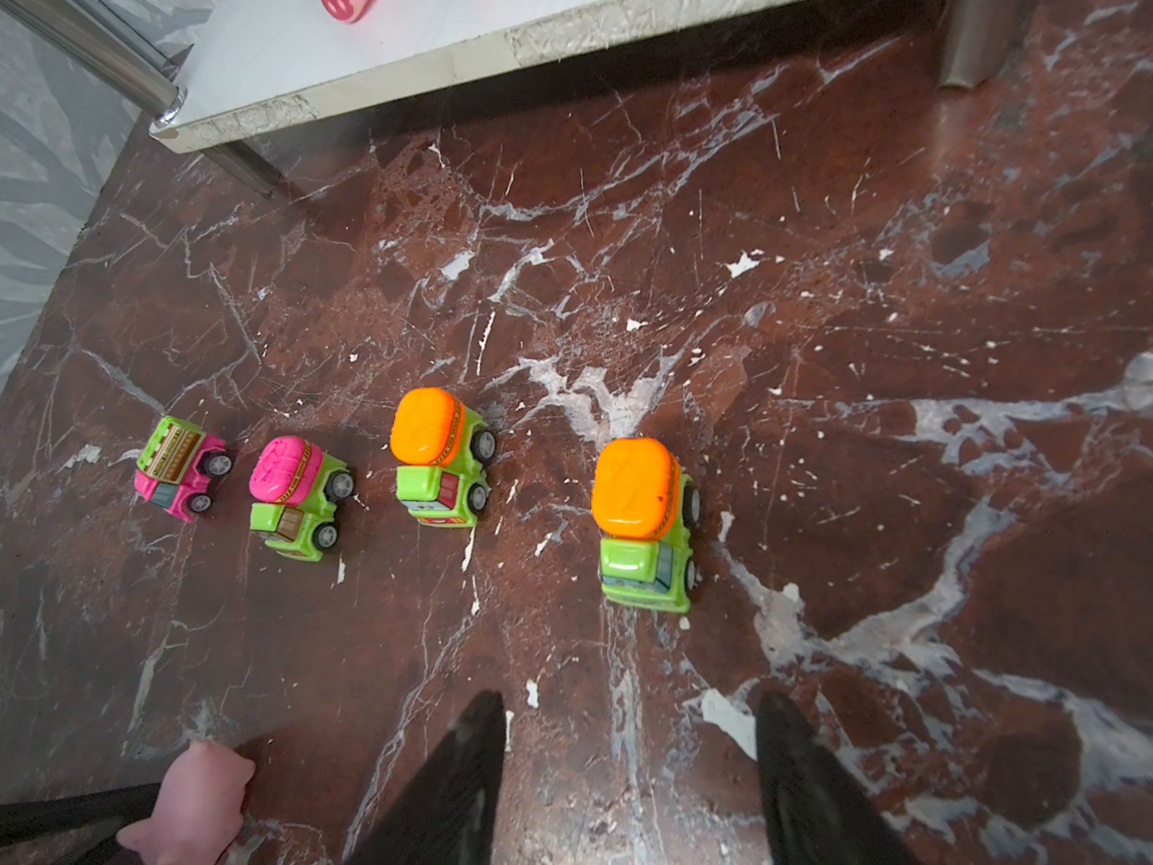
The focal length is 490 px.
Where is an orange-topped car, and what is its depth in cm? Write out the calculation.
Pixel: (442, 437)
Edge pixels: (429, 525), (451, 394)
Size in the image = √((451 − 429)² + (525 − 394)²) = 133 px
Real size ≈ 5.2 cm
Distance from the camera = focal length × real size / size in the image = 490 × 5.2 / 133 = 19.2 cm
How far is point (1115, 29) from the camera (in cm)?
17.1
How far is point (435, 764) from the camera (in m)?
0.074
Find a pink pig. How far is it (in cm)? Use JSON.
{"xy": [192, 824], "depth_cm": 19.4}
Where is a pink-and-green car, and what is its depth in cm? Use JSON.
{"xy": [182, 460], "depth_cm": 27.2}
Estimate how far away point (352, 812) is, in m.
0.193
